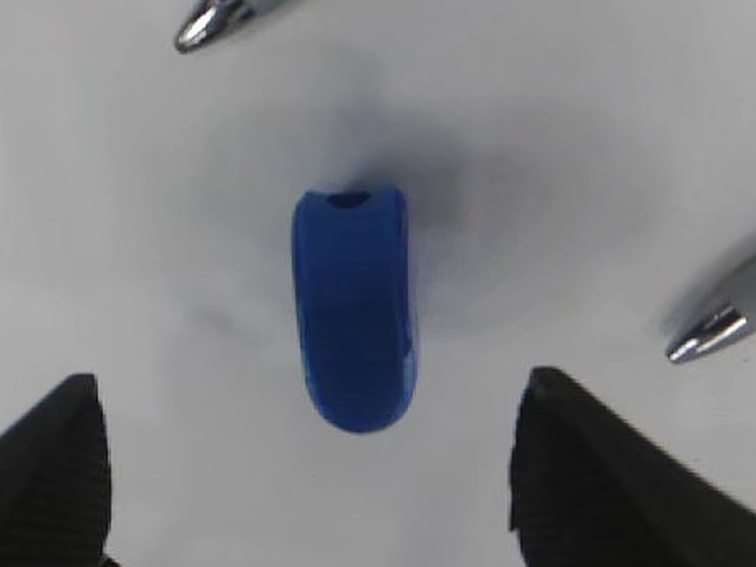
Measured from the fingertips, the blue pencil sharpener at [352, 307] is 2 centimeters away.
